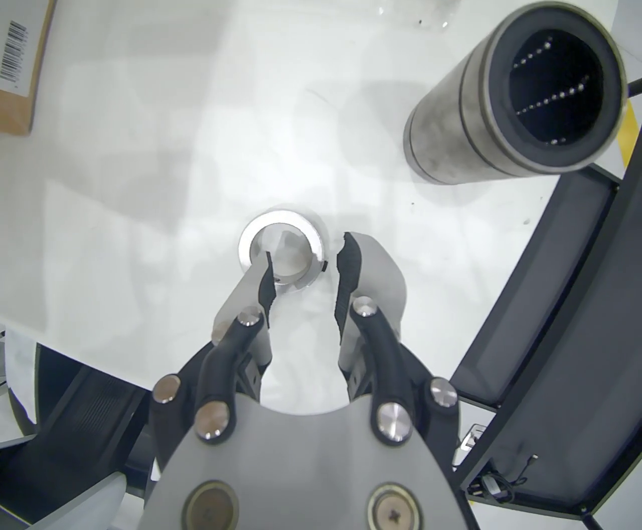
The estimated depth of the tabletop at (x=151, y=150) from the camera is 14.0cm.
In this image, the depth of the cylinder at (x=466, y=145) is roughly 7.8cm.
The scene depth at pixel (x=160, y=119) is 13.5cm.
Of pixel (x=273, y=522) and pixel (x=154, y=318), the shallower in depth is pixel (x=273, y=522).
Of the pair pixel (x=437, y=311) and pixel (x=117, y=422), the one farther out is pixel (x=117, y=422).
Measured point to point, pixel (x=160, y=119) and pixel (x=440, y=6) are 16.5cm apart.
From where the picture was taken, pixel (x=440, y=6) is about 11.1cm away.
By my estimate, pixel (x=523, y=209) is 13.2cm from the camera.
